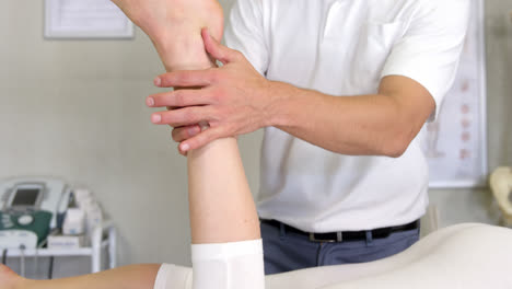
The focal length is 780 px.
Give an estimate of the overall length of the silver belt buckle located at x=327, y=241. Answer in cm.
Answer:
7 centimetres
